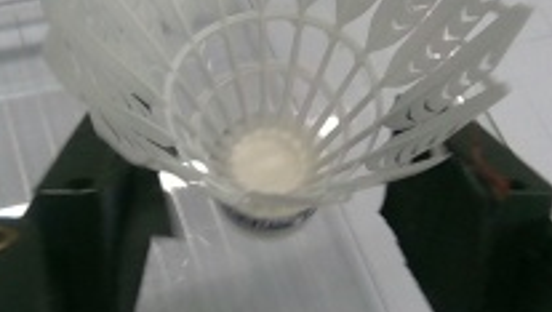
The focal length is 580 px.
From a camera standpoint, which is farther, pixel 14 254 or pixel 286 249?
pixel 286 249

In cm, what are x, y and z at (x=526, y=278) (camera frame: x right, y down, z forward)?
(3.6, 1.8, 8.6)

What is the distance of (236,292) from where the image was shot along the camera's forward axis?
0.172 m

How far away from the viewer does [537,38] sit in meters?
0.244

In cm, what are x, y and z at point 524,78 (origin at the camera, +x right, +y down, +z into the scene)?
(9.7, -3.0, 23.3)

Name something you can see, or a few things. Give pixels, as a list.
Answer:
- white plastic shuttlecock (278, 30)

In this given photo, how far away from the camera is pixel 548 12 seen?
0.252m

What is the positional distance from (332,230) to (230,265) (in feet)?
0.116

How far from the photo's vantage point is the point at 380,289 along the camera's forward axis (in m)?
0.183

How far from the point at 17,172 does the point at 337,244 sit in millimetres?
102

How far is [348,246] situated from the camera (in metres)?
0.187

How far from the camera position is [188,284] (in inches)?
6.69

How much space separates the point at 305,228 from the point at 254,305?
3.0 centimetres

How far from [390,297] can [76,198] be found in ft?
0.422

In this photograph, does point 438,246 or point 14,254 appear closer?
point 14,254

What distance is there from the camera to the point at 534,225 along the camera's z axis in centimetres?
8.4

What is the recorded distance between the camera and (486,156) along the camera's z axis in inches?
3.59

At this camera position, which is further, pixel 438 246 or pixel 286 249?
pixel 286 249
